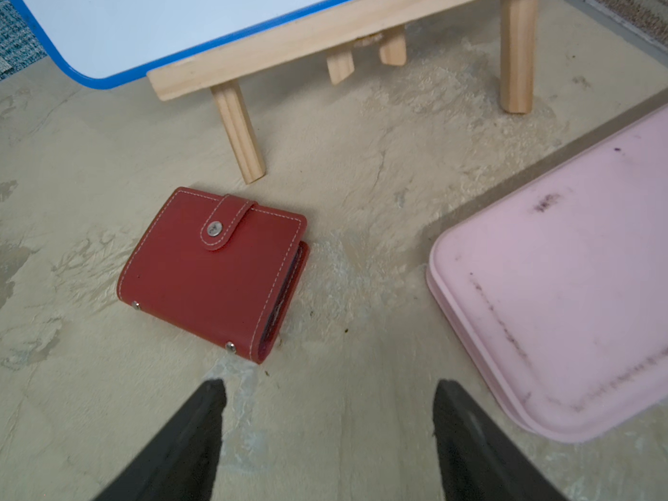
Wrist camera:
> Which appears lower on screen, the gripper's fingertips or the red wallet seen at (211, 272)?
the gripper's fingertips
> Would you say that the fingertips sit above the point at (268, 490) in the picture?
yes
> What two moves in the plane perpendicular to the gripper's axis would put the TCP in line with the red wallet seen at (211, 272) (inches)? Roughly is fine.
3in to the left, 1in down
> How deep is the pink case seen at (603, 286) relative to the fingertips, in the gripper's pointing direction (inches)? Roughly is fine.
2in
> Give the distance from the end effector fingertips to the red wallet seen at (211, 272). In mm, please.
121mm
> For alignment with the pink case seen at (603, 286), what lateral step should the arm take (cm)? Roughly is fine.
11cm to the right
